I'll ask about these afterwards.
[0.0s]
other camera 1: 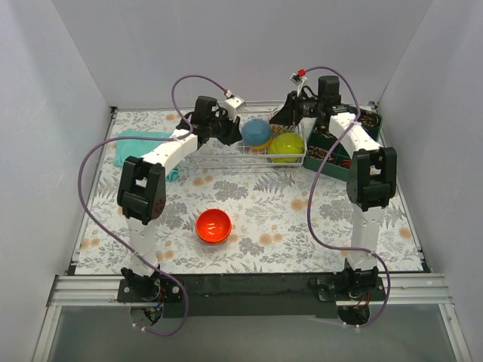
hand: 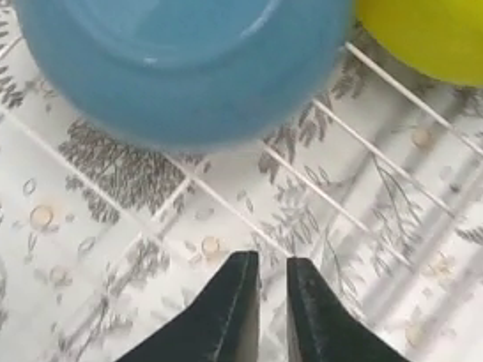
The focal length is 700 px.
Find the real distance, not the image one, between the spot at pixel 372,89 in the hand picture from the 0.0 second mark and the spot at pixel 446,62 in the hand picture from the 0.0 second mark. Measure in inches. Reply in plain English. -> Around 2.3 inches.
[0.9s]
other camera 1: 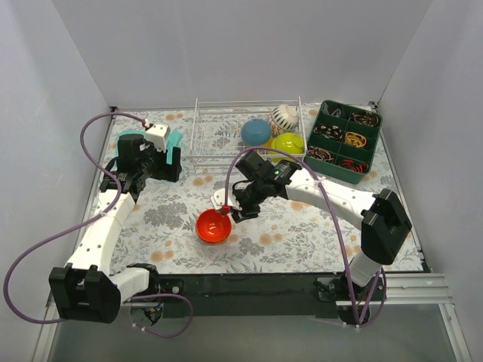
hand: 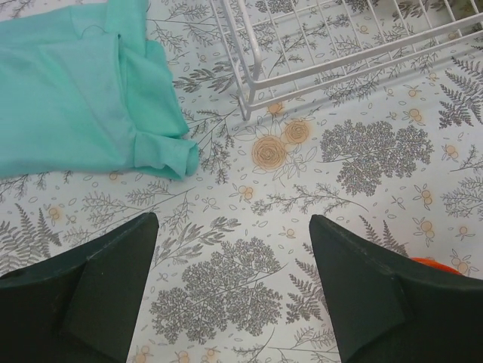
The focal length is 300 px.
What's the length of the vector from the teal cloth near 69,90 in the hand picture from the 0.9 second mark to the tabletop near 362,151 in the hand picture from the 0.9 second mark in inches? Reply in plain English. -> About 13.2 inches.
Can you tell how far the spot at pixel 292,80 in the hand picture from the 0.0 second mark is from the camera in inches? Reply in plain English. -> 8.7 inches, roughly.
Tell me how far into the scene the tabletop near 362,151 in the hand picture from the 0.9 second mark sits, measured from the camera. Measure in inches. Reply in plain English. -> Close to 13.4 inches.
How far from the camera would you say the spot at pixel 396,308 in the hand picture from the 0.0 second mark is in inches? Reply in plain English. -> About 11.7 inches from the camera.
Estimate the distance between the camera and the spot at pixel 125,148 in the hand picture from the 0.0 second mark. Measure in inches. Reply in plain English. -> Maybe 12.0 inches.
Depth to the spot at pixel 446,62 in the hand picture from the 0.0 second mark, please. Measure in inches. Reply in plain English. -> Its depth is about 10.2 inches.
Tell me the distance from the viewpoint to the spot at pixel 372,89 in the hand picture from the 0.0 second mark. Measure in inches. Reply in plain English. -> Its depth is about 12.4 inches.
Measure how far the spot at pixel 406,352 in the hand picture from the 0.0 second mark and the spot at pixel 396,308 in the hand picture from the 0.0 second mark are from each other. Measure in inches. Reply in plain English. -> Estimated: 0.8 inches.
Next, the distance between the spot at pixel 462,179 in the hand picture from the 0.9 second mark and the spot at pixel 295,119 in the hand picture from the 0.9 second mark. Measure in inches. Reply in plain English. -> Looks like 8.1 inches.
